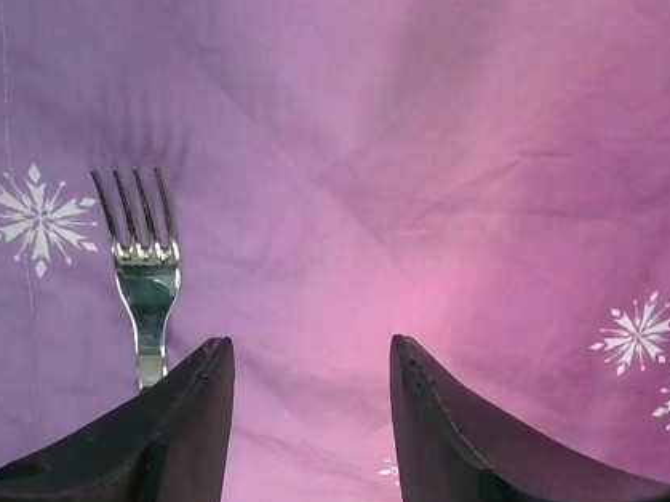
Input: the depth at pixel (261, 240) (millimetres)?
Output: 221 millimetres
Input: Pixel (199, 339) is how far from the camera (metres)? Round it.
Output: 0.24 metres
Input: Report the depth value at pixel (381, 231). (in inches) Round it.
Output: 9 inches
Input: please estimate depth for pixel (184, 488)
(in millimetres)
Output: 94 millimetres
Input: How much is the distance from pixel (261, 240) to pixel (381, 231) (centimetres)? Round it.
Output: 4 centimetres
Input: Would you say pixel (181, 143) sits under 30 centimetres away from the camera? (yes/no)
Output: yes
